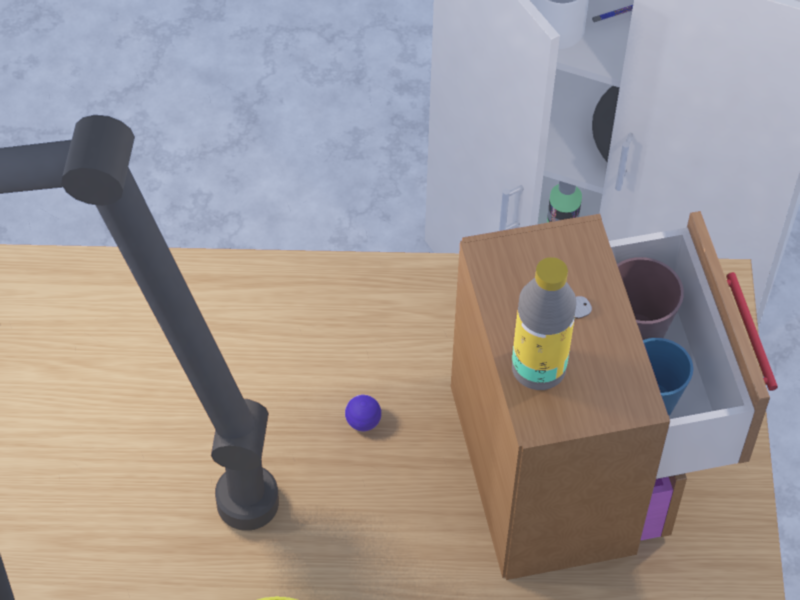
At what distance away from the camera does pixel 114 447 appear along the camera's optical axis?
228.2cm

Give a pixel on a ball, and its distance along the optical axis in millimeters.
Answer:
(363, 413), 2265 millimeters

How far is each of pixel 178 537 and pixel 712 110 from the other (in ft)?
3.749

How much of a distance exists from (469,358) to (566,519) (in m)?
0.206

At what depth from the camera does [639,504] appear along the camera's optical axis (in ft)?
6.912

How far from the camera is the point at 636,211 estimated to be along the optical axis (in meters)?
3.183

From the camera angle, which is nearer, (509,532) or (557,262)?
(557,262)

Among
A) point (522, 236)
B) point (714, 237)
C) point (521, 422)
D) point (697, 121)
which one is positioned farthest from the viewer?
point (714, 237)

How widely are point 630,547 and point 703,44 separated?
0.911 m

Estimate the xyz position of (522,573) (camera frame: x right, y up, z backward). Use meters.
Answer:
(0.136, -0.305, -2.189)

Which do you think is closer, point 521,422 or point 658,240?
point 521,422

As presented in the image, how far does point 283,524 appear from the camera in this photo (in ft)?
7.314

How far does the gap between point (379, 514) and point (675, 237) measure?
460 millimetres

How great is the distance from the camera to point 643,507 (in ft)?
6.939

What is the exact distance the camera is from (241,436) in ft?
6.815

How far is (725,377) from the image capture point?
6.781 feet

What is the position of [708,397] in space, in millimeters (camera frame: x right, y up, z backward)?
(337, -106, -2144)

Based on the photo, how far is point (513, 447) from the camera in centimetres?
197.7
